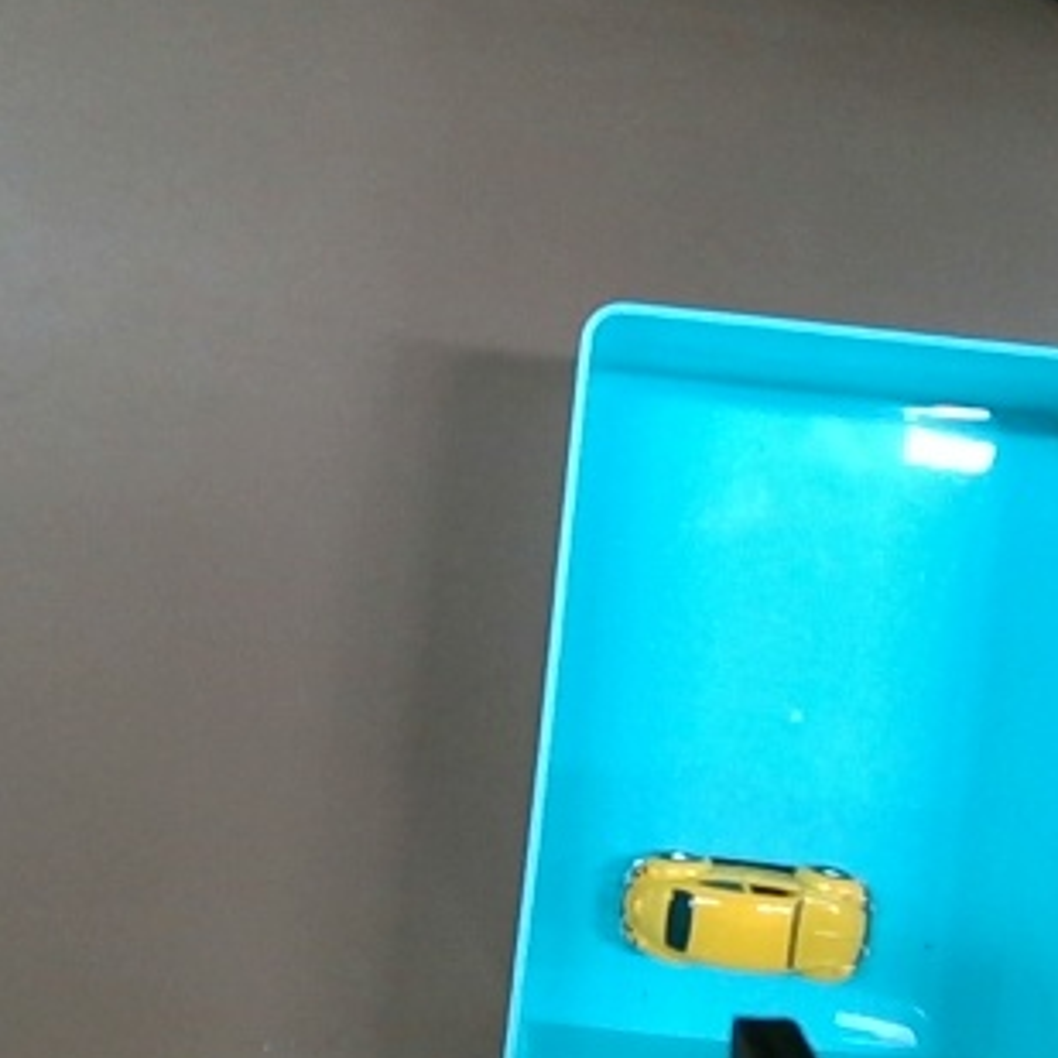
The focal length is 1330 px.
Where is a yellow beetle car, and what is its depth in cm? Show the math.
Position in the image: (693, 909)
Opposite edges: (626, 900), (867, 929)
Span in the image = √((867 - 626)² + (929 - 900)²) = 243 px
Actual span ≈ 10.6 cm
Distance from the camera = focal length · actual span / span in the image = 1330 · 10.6 / 243 = 58.0 cm
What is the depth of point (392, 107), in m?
0.589
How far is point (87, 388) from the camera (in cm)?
59.3
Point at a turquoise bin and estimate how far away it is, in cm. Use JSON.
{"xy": [878, 590], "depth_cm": 59.0}
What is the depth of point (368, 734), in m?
0.598
